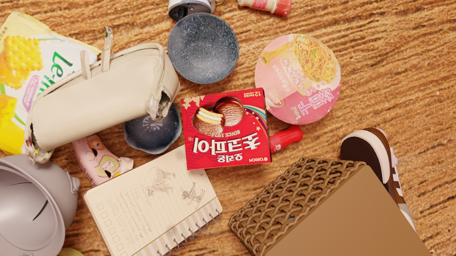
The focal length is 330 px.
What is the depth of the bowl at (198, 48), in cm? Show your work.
Opposite edges: (167, 48), (238, 48)
Actual size ≈ 14.1 cm
Size in pixels = 238 - 167 = 71 px
Depth = focal length * actual size / size in pixels = 330 * 14.1 / 71 = 65.5 cm
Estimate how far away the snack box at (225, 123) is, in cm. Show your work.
Opposite edges: (183, 133), (267, 124)
Actual size ≈ 15.6 cm
Size in pixels = sqrt((267 - 183)^2 + (133 - 124)^2) = 84 px
Depth = focal length * actual size / size in pixels = 330 * 15.6 / 84 = 61.3 cm
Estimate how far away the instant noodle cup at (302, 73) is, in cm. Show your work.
Opposite edges: (297, 33), (297, 124)
Actual size ≈ 18.6 cm
Size in pixels = 124 - 33 = 91 px
Depth = focal length * actual size / size in pixels = 330 * 18.6 / 91 = 67.5 cm
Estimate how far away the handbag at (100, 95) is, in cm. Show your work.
Opposite edges: (22, 145), (180, 85)
Actual size ≈ 26.0 cm
Size in pixels = sqrt((180 - 22)^2 + (145 - 85)^2) = 169 px
Depth = focal length * actual size / size in pixels = 330 * 26.0 / 169 = 50.8 cm
